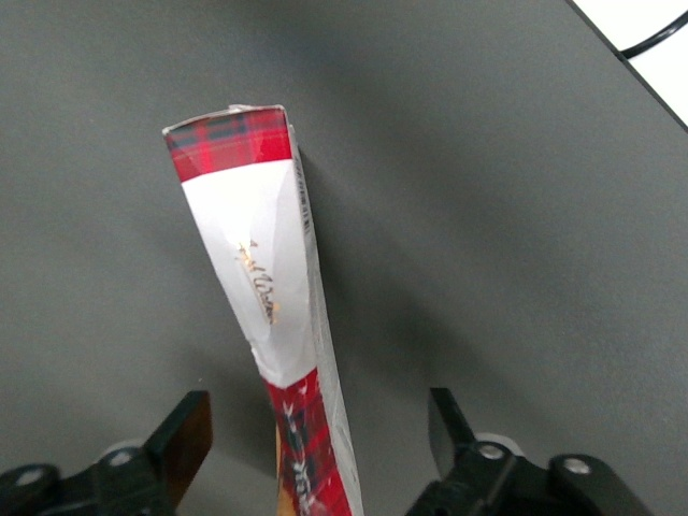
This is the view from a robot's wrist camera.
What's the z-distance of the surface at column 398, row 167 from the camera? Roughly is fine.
It's roughly 242 mm from the lens.
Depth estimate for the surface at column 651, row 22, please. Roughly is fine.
Roughly 235 mm from the viewpoint.
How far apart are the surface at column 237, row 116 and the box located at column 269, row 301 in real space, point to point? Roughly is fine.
Looks like 63 mm.
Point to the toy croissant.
I don't see any toy croissant in this image.
